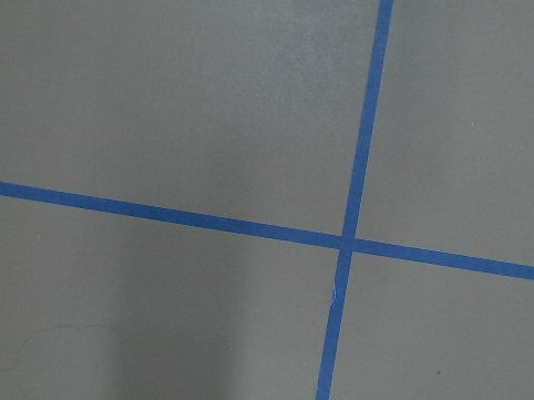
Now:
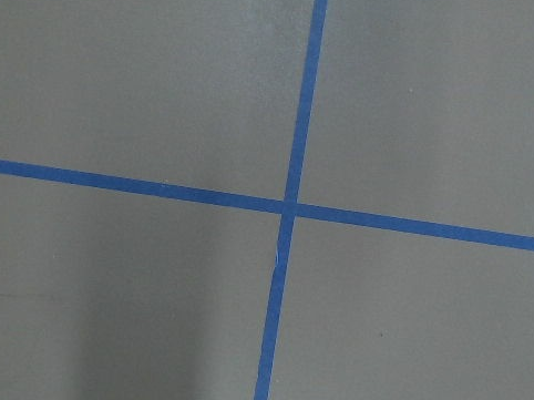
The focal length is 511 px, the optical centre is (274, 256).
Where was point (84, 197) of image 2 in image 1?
[144, 230]
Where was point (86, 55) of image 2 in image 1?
[147, 89]
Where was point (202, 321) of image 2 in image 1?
[259, 355]
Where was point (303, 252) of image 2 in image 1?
[360, 287]
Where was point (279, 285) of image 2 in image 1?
[336, 320]
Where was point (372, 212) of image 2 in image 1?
[431, 248]
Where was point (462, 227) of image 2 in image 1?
[522, 265]
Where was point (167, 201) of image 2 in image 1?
[226, 235]
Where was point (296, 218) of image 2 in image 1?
[354, 254]
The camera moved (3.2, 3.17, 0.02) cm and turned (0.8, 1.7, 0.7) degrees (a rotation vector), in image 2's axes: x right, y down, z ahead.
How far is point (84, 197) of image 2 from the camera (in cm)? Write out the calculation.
Match in image 1: (144, 230)
Lens distortion: small
Without the rotation = (144, 230) rotated by (-0.8, -1.7, -0.7) degrees = (128, 239)
Disparity in x = 128 - 84 = 44 px
Pixels from centre = 128 - 274 = -146 px
Depth = (focal length * move right - pixels from centre * move ahead) / disparity = (511 * 3.2 - (-146) * 0.02) / 44 = (1635.2 - (-2.92)) / 44 = 1638.12 / 44 = 37.2 cm
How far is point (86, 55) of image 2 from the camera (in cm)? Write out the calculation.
Match in image 1: (147, 89)
Lens distortion: small
Without the rotation = (147, 89) rotated by (-0.8, -1.7, -0.7) degrees = (129, 97)
Disparity in x = 129 - 86 = 43 px
Pixels from centre = 129 - 274 = -145 px
Depth = (focal length * move right - pixels from centre * move ahead) / disparity = (511 * 3.2 - (-145) * 0.02) / 43 = (1635.2 - (-2.9)) / 43 = 1638.1 / 43 = 38.1 cm
